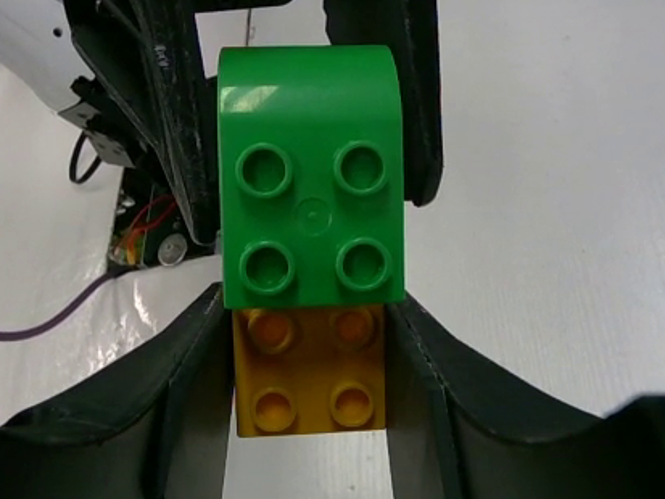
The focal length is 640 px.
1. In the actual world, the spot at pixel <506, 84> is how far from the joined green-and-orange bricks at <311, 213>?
Approx. 16.3 inches
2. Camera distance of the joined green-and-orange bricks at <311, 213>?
Approx. 4.3 inches
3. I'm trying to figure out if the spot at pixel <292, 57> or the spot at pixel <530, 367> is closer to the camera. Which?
The spot at pixel <292, 57>
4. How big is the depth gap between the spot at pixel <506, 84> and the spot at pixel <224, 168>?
Approx. 14.8 inches
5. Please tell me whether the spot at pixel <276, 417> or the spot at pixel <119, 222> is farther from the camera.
The spot at pixel <119, 222>
